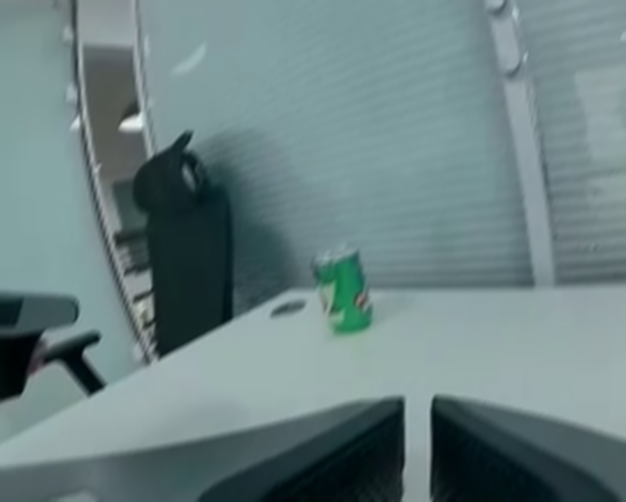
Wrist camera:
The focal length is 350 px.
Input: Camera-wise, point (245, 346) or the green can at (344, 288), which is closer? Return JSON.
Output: {"result": "green can at (344, 288)"}
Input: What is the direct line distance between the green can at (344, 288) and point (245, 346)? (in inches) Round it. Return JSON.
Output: {"result_in": 7}
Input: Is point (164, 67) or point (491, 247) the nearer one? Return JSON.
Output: {"result": "point (491, 247)"}
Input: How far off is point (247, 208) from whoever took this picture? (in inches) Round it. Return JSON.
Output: {"result_in": 35}
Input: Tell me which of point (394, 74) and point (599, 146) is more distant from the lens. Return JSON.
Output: {"result": "point (394, 74)"}
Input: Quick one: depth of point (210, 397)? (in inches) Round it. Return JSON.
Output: {"result_in": 16}
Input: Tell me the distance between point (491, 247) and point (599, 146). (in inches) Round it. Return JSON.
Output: {"result_in": 9}
